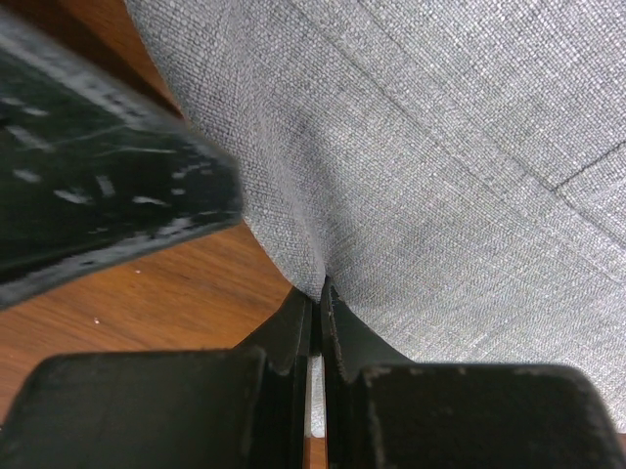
more remote of pixel x=469, y=97 and pixel x=172, y=302 = Pixel x=172, y=302.
farther from camera (pixel x=520, y=110 vs pixel x=370, y=232) = Pixel x=370, y=232.
distance from camera to pixel x=122, y=52 = 11.3cm.
viewer distance to pixel x=271, y=140 = 11.3cm.
d(pixel x=122, y=36, pixel x=469, y=97) = 10.2cm.
